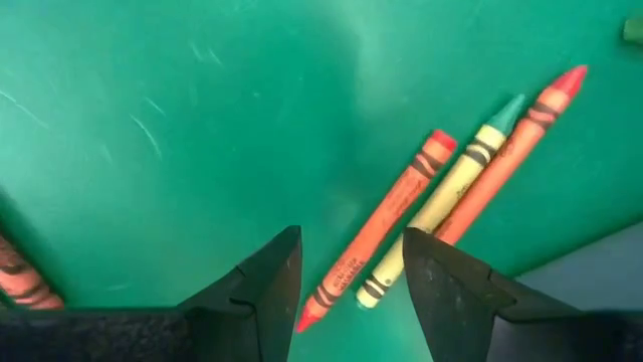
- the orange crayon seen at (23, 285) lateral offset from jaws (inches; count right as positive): -4
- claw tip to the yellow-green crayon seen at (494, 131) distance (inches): 2
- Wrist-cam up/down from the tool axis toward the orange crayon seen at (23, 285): down
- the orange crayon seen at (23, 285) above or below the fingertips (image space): below
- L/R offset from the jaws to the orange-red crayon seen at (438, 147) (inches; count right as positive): 1
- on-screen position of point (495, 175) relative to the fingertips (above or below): above
